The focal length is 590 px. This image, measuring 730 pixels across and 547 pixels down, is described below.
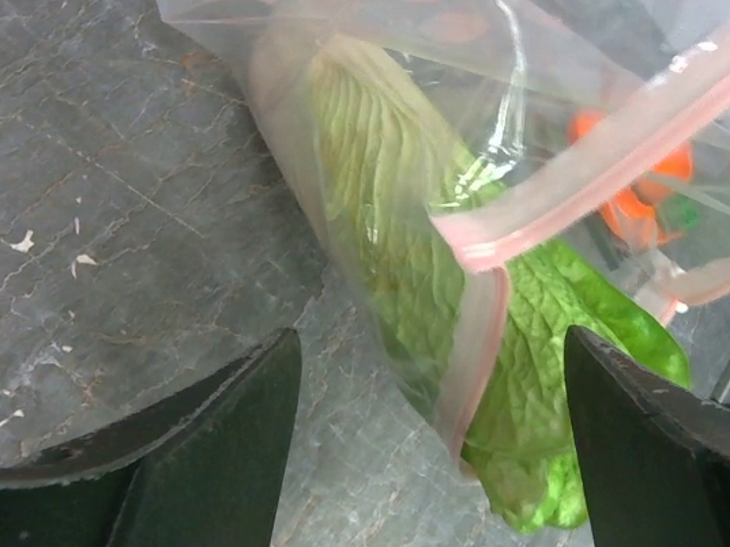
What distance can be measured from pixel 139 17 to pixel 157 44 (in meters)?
0.02

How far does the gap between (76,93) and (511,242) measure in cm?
27.2

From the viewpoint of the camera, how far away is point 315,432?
31.1 centimetres

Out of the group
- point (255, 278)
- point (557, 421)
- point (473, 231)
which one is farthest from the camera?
point (255, 278)

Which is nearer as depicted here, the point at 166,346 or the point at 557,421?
the point at 557,421

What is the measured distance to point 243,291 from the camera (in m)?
0.32

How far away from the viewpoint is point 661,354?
190 mm

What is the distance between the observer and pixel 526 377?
6.75 inches

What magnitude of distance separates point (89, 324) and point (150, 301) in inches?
1.09

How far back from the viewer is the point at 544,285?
18.9 cm

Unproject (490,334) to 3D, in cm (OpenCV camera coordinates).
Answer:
(3.6, 1.7, 16.3)

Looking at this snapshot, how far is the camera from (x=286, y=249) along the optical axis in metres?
0.34

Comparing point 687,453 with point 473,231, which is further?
point 473,231

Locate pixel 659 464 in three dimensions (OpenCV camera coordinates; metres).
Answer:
(0.042, 0.028, 0.080)

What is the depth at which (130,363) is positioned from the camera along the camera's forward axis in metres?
0.29

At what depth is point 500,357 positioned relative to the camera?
177 mm

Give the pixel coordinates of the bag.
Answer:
(505, 22)

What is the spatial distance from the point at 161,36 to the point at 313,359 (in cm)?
20.1
